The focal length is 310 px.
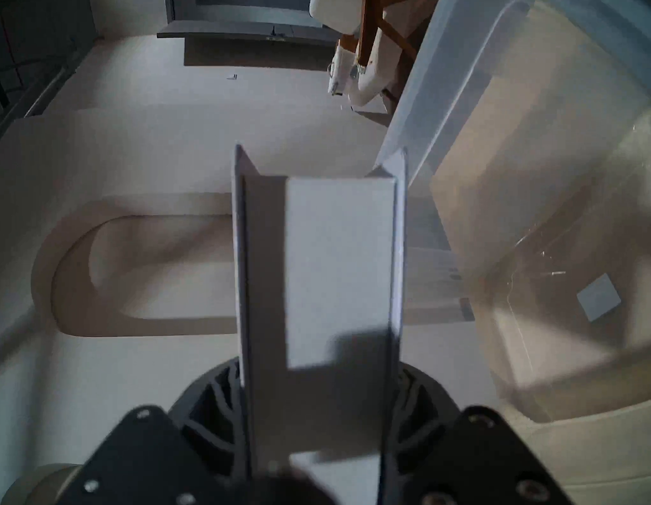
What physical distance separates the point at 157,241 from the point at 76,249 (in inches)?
18.10

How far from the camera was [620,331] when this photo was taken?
0.814ft

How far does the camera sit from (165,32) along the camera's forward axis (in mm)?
2554

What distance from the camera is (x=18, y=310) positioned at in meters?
1.12

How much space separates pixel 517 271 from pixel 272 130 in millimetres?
1956

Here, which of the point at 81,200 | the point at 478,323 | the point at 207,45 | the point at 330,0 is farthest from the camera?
the point at 207,45

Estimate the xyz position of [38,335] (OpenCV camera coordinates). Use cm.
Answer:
(-120.9, 33.7, 108.7)

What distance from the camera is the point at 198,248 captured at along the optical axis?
1669 mm

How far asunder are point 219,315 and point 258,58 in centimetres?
279.3

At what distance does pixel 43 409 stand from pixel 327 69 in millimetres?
3487

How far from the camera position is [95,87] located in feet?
8.08

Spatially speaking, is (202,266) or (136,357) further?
(202,266)

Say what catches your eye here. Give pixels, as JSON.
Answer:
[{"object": "thick white book", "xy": [338, 265]}]

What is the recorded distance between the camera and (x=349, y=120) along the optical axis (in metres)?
2.27

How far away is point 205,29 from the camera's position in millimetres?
2731

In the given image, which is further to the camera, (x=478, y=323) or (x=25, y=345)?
(x=25, y=345)

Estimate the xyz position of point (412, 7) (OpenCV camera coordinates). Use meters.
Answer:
(0.660, -1.861, 2.157)

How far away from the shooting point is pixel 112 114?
1914mm
